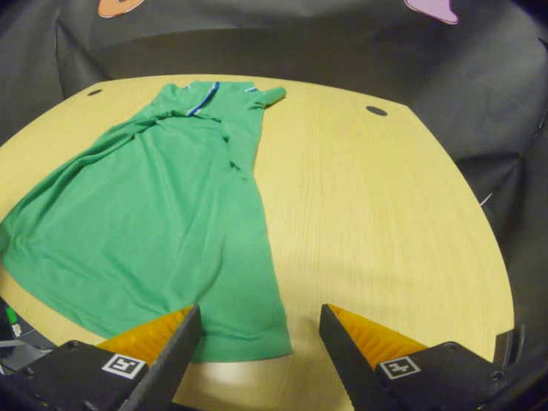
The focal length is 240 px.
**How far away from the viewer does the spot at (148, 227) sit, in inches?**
8.4 inches

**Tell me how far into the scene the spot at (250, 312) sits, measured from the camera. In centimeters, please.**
16.9 centimeters

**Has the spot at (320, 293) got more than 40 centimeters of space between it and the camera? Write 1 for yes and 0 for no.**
0

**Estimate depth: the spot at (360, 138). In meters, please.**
0.388 meters

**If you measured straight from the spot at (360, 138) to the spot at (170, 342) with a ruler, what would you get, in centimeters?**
41.7 centimeters

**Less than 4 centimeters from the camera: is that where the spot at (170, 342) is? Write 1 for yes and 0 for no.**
0

